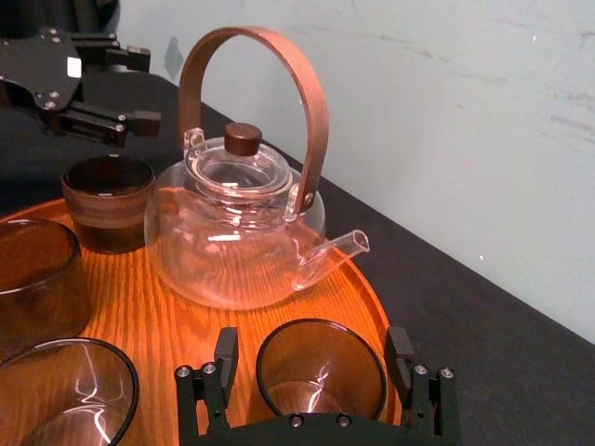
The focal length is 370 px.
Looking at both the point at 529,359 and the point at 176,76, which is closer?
the point at 529,359

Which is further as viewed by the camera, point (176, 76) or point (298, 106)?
point (176, 76)

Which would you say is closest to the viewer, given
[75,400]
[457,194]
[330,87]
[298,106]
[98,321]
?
[75,400]

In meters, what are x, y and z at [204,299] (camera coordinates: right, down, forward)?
(-0.068, 0.051, 0.261)

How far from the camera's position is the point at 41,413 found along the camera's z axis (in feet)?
0.618

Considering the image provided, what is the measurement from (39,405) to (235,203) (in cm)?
15.3

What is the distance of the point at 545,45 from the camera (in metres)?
0.289

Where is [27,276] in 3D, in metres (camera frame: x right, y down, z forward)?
(-0.200, 0.035, 0.266)

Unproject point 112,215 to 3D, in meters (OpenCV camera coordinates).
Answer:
(-0.144, -0.010, 0.279)

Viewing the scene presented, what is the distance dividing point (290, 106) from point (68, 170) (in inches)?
12.14

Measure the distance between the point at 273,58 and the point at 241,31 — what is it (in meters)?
0.320

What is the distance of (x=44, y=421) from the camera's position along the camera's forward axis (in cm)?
19.3

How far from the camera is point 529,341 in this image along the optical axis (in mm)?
307

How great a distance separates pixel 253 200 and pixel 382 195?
237 mm

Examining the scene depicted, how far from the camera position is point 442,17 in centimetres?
33.7

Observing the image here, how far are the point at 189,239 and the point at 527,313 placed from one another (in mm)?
307

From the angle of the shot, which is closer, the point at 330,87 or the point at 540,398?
the point at 540,398

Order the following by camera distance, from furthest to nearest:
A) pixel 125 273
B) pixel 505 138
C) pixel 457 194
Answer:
1. pixel 457 194
2. pixel 505 138
3. pixel 125 273

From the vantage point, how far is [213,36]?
23.1 centimetres

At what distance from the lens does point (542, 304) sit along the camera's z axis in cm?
34.6

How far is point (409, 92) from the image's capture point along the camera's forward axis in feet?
1.252

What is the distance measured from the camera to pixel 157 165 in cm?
44.9

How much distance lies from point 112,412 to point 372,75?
0.389m
